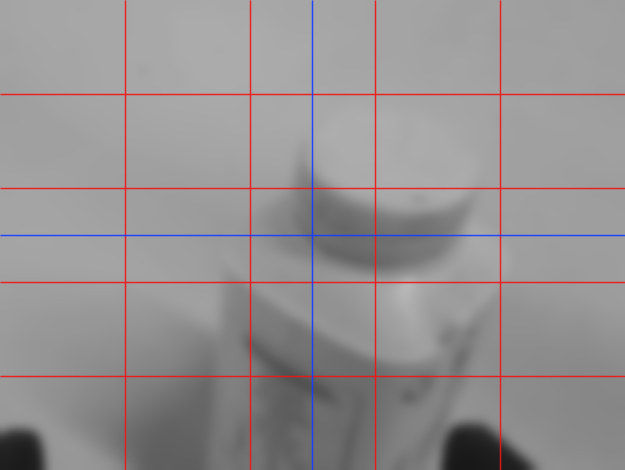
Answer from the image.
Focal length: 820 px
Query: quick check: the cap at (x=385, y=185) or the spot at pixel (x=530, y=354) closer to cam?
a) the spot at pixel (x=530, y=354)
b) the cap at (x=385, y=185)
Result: b
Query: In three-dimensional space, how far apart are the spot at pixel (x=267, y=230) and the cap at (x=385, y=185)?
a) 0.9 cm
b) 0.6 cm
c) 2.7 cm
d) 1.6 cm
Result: c
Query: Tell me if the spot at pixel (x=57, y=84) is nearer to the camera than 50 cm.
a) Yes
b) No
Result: a
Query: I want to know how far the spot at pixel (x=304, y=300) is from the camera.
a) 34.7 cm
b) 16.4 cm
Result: b
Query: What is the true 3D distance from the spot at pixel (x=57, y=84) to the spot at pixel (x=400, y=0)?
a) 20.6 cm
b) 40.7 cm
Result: a
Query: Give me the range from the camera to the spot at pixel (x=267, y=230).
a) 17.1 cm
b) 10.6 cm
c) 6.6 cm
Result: a
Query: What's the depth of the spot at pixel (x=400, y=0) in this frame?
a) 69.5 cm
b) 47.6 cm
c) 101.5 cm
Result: b
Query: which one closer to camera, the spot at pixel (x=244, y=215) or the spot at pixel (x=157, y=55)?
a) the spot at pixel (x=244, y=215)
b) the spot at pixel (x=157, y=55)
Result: a
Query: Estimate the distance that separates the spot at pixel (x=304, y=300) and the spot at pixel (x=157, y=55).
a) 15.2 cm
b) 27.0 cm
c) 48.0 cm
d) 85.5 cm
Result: b
